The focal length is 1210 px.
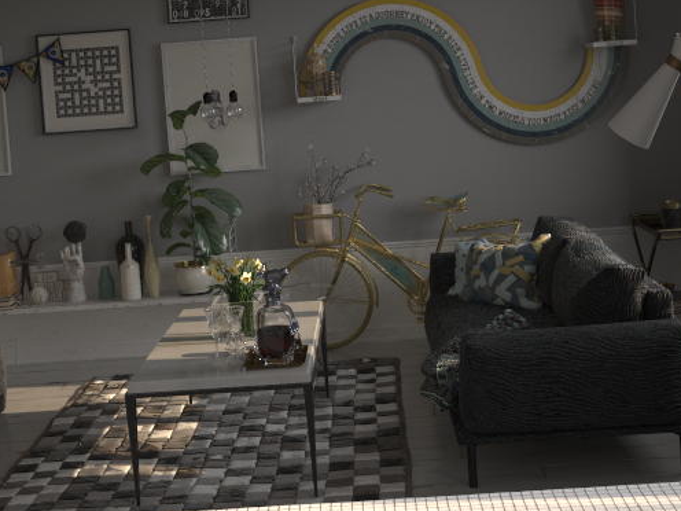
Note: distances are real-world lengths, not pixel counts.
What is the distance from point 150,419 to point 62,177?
200 cm

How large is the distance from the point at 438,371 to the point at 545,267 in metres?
1.23

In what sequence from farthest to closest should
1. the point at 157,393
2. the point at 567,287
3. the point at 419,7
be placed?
the point at 419,7 → the point at 567,287 → the point at 157,393

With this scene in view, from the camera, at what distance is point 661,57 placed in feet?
23.7

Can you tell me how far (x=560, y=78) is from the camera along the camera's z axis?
7.25 metres

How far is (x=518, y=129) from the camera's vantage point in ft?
23.8

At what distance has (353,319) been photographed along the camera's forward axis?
7.50m

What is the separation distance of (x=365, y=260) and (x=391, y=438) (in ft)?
6.86

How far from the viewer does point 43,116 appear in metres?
7.32

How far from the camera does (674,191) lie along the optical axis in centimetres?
734

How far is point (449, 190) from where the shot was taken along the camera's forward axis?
737 cm

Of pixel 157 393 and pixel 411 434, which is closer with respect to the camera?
pixel 157 393

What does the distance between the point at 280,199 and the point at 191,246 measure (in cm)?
62

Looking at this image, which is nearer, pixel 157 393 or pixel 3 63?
pixel 157 393

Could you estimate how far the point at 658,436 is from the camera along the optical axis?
5.34 m

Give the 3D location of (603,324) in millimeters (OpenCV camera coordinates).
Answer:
(1028, 266, 4830)

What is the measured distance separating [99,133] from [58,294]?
100cm

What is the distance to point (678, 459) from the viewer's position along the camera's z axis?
198 inches

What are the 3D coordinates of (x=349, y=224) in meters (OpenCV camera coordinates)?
(0.05, -0.19, 7.41)

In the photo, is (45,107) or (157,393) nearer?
(157,393)

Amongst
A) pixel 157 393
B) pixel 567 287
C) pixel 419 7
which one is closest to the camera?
pixel 157 393

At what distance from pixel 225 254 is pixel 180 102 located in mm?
966

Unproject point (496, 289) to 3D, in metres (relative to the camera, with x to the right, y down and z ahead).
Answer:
(0.78, 0.16, 6.19)
